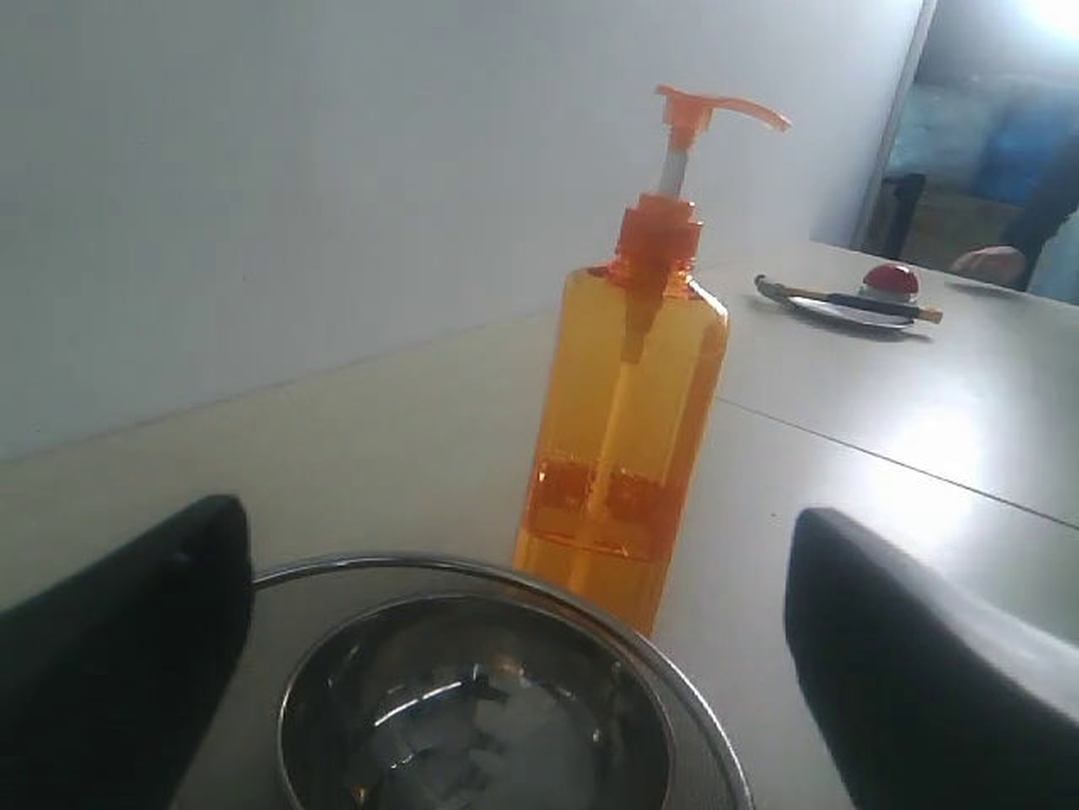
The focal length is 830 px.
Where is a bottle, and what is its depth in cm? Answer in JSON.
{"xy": [643, 333], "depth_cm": 34.0}
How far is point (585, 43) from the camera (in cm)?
87.2
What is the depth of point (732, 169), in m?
1.327
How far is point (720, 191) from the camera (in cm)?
131.9
